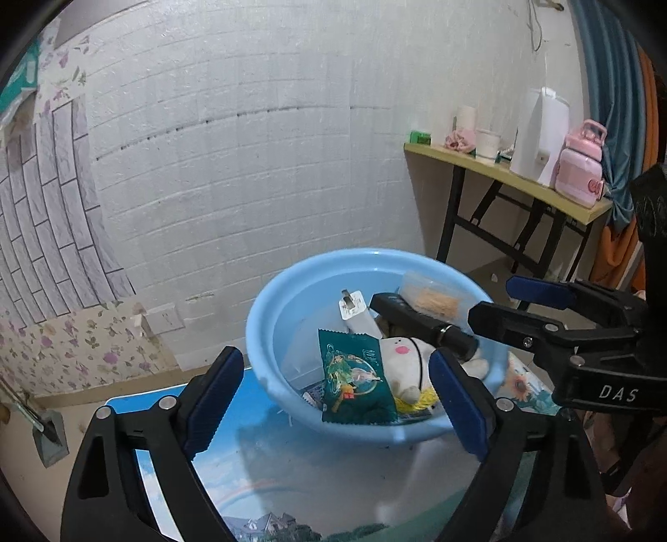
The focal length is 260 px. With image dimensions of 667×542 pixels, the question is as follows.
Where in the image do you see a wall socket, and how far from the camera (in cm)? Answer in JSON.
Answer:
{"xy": [165, 319], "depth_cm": 66.1}

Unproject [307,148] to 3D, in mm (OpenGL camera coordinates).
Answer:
(-72, 338, -601)

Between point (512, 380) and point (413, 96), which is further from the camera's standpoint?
point (413, 96)

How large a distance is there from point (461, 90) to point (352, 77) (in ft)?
1.50

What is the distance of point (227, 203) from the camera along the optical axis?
0.59 metres

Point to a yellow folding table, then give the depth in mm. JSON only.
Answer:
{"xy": [500, 175], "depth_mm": 451}

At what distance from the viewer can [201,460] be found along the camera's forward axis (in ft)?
0.61

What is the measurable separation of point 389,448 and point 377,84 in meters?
0.80

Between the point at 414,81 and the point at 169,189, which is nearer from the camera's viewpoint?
the point at 169,189

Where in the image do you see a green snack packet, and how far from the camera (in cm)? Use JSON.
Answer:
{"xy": [354, 375], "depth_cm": 17.1}

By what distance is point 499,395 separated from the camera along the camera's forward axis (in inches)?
9.47

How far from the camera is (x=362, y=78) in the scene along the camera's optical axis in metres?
0.54

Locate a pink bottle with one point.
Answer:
(582, 171)

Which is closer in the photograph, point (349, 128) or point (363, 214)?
point (349, 128)

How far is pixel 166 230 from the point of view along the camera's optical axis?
54.3 centimetres

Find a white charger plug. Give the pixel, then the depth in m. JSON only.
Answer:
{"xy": [354, 313], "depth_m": 0.243}

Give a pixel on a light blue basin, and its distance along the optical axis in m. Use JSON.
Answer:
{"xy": [267, 309], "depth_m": 0.254}

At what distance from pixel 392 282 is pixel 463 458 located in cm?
23.6

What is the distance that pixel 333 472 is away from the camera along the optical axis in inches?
7.43

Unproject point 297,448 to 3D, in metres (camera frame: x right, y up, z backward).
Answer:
(-0.037, -0.166, -0.209)

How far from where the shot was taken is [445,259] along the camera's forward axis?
902 millimetres

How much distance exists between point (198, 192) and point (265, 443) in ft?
1.85

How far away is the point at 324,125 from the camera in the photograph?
58.3 centimetres
